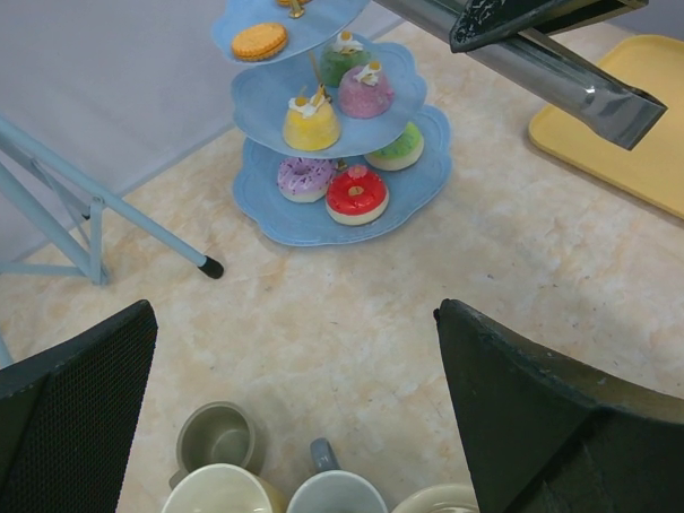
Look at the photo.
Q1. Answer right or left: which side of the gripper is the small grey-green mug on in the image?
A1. Left.

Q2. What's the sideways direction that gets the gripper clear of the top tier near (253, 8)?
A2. Right.

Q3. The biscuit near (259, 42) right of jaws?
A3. No.

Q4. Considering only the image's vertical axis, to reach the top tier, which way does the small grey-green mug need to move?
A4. Up.

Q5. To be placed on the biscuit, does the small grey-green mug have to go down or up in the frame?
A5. Up.

